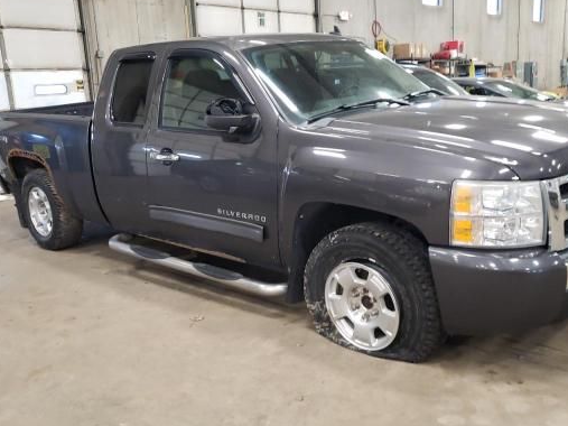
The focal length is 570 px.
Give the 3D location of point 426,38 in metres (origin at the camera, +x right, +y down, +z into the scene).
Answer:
(4.10, -5.02, 16.12)

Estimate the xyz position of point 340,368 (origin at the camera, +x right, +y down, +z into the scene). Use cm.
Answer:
(28, 78, 287)

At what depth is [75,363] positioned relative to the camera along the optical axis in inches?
123

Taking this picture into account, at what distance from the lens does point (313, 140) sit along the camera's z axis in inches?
113

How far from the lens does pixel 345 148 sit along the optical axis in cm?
274

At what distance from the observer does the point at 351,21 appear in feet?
44.9

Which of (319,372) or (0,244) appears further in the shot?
(0,244)

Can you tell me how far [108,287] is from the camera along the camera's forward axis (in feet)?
13.9

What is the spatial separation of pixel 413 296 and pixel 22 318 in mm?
2606

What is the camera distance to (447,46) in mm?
15816

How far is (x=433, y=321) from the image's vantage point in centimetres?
266

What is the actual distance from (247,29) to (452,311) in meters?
9.93

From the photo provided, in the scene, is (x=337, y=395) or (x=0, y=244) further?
(x=0, y=244)

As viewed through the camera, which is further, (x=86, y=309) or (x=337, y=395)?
(x=86, y=309)

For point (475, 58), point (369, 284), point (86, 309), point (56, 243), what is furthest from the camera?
point (475, 58)

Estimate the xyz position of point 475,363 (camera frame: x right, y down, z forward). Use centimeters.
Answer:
(97, 76, 284)

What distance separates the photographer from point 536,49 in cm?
2213

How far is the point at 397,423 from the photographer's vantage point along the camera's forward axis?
2.40 metres

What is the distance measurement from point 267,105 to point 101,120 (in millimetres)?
1567

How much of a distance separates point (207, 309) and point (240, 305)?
21 cm

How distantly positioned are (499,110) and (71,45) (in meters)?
8.09

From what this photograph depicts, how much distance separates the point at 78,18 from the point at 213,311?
292 inches

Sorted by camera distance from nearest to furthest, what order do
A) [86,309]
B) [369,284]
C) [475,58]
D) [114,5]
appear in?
[369,284], [86,309], [114,5], [475,58]
